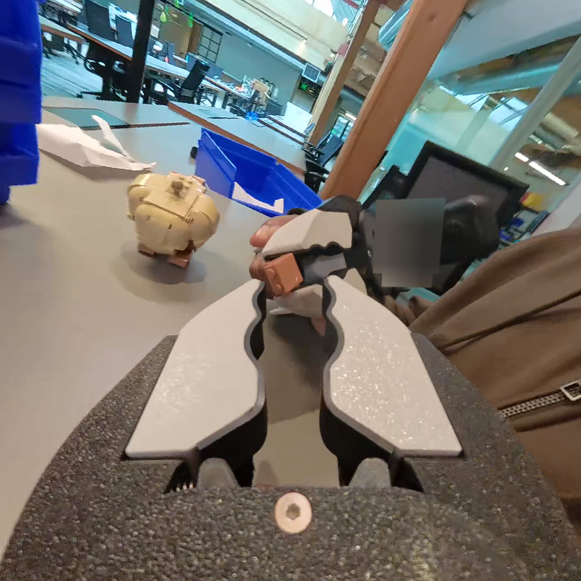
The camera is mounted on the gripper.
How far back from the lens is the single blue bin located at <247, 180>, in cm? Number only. 85.7
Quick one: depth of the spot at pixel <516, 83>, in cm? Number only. 348.4
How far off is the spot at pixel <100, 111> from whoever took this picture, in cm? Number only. 97.4
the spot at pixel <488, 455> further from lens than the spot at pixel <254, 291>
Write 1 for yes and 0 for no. 0
